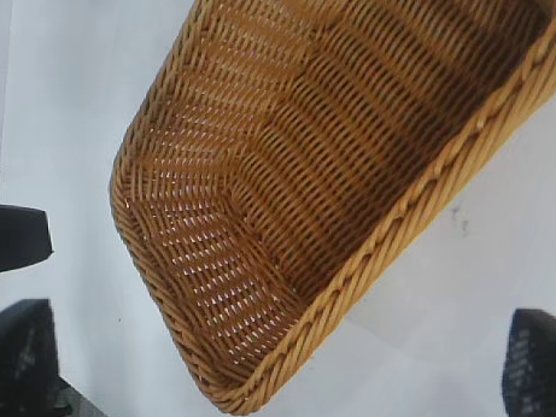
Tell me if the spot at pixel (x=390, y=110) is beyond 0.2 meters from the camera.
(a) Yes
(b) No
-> a
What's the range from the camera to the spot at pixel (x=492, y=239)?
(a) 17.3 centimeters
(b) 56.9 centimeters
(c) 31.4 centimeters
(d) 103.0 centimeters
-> c
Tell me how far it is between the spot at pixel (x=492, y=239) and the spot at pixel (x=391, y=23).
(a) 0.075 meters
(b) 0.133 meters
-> b
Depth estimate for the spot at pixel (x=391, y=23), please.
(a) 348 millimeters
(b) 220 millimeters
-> a
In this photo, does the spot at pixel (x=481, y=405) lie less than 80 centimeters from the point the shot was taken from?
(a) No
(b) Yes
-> b
